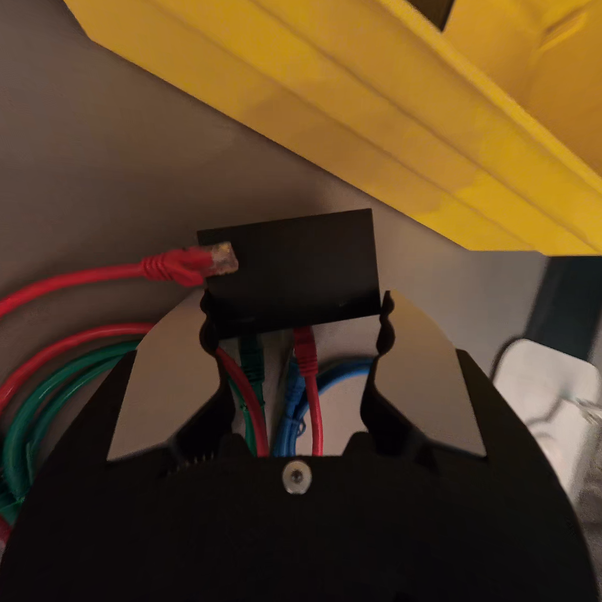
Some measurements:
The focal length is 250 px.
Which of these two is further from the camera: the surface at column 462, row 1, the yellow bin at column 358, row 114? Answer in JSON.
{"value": "surface at column 462, row 1"}
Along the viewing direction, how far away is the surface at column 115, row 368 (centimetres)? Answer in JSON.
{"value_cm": 7.9}
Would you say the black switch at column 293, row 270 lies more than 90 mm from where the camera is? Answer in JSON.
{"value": true}
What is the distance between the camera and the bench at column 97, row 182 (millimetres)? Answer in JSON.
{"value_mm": 126}
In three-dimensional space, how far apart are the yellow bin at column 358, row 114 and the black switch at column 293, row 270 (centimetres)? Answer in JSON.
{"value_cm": 6.7}
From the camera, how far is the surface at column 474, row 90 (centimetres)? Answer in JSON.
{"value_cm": 7.0}
